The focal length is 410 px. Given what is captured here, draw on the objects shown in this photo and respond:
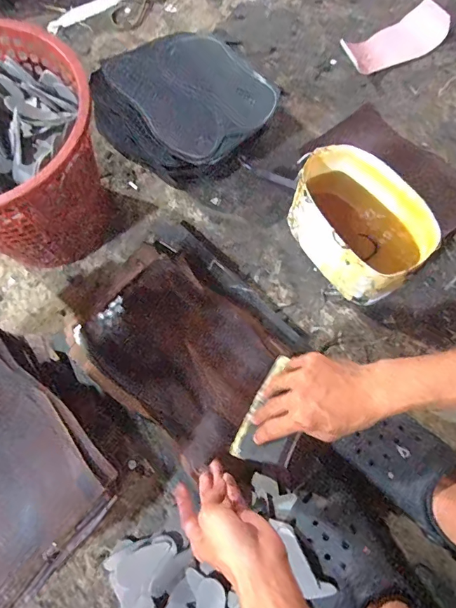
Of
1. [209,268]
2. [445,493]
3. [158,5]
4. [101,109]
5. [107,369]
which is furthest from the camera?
[158,5]

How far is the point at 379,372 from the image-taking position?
0.419 m

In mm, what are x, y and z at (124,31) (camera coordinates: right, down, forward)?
(-200, -526, 793)

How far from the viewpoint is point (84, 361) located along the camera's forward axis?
0.562 metres

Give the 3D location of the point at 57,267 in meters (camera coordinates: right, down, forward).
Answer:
(-0.270, -0.057, 0.650)

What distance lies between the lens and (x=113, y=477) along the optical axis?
42.1cm

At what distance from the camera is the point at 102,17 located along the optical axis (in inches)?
31.80

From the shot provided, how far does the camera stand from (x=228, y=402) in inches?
21.36

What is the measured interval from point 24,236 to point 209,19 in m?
0.575

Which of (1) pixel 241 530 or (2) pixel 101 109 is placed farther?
(2) pixel 101 109

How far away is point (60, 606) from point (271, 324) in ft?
1.470

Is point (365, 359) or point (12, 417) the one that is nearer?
point (12, 417)

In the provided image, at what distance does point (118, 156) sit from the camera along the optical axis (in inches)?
27.90

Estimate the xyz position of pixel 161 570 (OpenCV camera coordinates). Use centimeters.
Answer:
(-8.2, 32.5, 50.1)

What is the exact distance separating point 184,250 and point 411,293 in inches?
13.85

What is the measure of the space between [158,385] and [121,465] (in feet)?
0.403

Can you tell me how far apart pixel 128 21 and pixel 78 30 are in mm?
101

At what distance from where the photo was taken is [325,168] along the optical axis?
614 millimetres

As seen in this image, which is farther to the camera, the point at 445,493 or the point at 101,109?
the point at 101,109

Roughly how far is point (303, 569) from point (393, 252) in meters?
0.413

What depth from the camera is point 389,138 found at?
2.349ft

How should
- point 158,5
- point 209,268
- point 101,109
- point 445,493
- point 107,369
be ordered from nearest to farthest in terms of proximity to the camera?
point 445,493, point 107,369, point 209,268, point 101,109, point 158,5

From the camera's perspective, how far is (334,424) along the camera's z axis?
0.420m
